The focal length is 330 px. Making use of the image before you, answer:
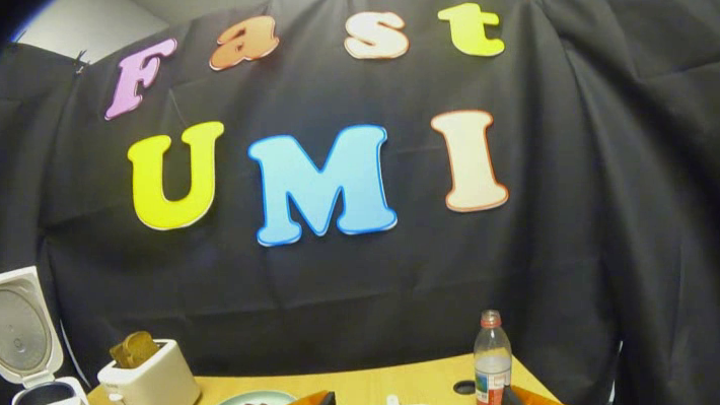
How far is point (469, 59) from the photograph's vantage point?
836 millimetres

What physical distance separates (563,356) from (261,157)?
946 mm

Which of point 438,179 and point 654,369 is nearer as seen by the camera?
point 654,369

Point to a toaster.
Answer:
(150, 384)

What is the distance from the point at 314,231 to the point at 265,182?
19.3 centimetres

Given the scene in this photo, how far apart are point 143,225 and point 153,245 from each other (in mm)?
73

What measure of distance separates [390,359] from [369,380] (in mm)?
142

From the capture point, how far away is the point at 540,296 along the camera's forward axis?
0.682 m

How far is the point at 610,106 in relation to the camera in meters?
0.635

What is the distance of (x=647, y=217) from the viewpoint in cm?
50.8

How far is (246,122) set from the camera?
82.4 cm

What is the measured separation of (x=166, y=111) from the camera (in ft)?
2.711

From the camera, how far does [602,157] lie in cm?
63.9

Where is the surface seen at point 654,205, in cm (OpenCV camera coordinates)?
(63.3, -2.9, 49.7)

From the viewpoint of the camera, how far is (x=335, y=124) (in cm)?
81.4

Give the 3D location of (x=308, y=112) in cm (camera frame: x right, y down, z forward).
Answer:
(-14.0, -27.1, 82.2)

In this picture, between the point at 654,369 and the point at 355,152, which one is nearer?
the point at 654,369

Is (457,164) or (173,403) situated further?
(457,164)
